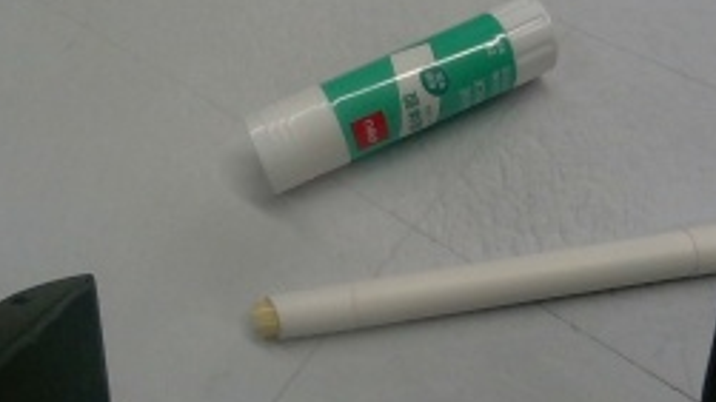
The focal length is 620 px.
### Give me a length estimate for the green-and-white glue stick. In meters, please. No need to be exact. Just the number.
0.10

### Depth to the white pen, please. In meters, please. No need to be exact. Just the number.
0.17

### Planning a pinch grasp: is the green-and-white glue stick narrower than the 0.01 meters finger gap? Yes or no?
No.

